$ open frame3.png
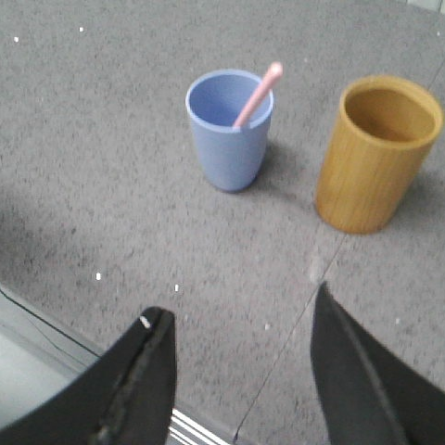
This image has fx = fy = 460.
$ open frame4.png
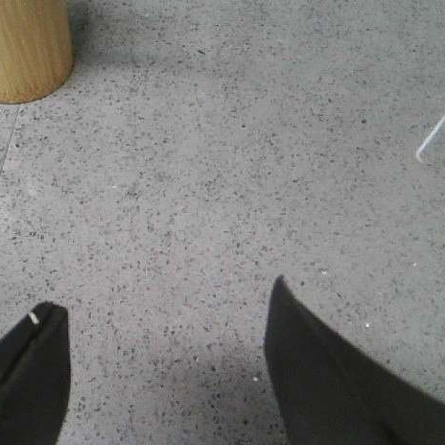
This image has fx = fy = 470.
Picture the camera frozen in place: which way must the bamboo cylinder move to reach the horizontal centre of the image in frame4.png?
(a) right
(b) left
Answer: a
